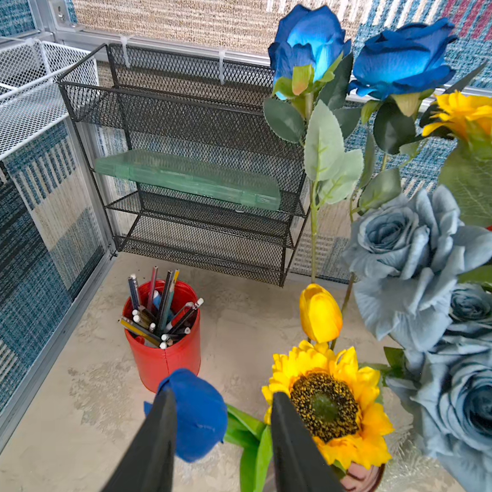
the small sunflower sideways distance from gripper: 72 millimeters right
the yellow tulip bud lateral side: right
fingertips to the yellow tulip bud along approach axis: 116 millimeters
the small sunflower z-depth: 215 millimeters
